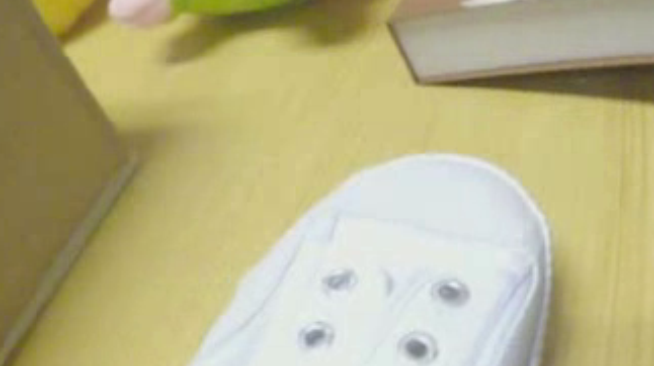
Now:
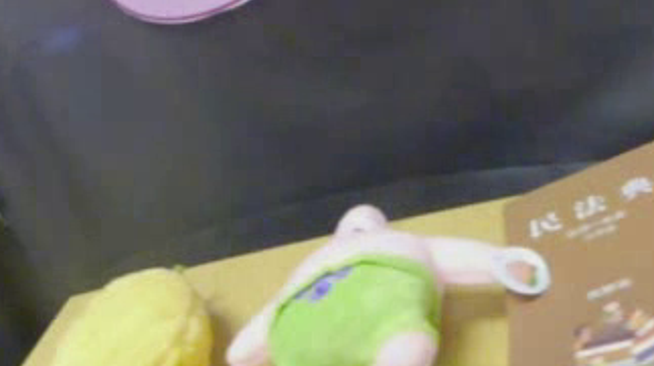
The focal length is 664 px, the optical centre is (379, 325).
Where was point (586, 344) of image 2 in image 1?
out of view
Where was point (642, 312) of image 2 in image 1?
out of view
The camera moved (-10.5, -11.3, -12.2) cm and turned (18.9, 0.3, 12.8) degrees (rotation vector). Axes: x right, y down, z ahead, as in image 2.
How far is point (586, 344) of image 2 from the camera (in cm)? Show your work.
Match in image 1: out of view, so can't triangulate
Depth ≈ 42.6 cm
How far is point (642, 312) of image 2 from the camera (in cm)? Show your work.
Match in image 1: out of view, so can't triangulate
Depth ≈ 41.9 cm
